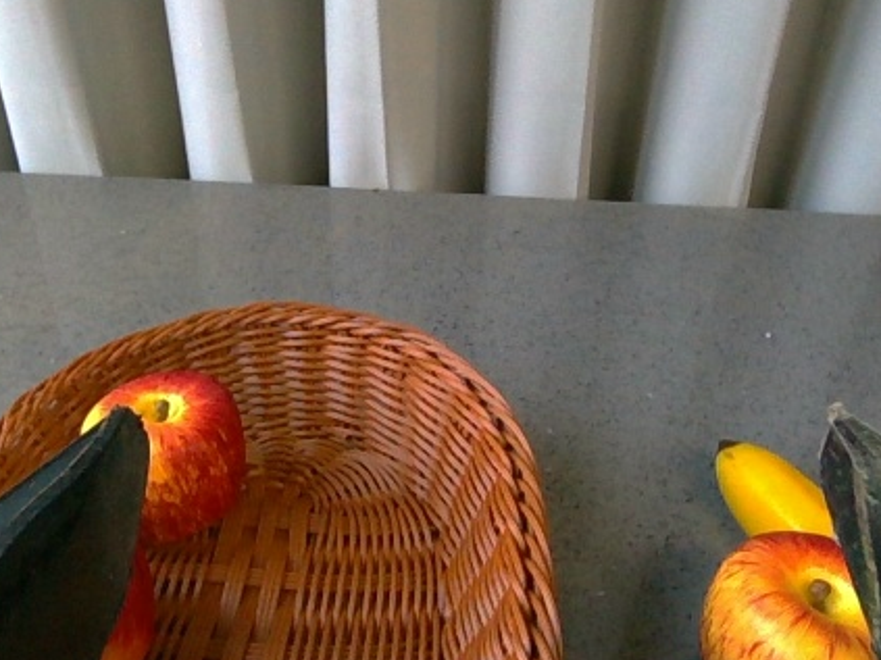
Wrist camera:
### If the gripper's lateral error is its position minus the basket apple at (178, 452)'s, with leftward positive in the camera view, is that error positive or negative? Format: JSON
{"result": "negative"}

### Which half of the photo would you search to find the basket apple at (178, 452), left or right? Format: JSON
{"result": "left"}

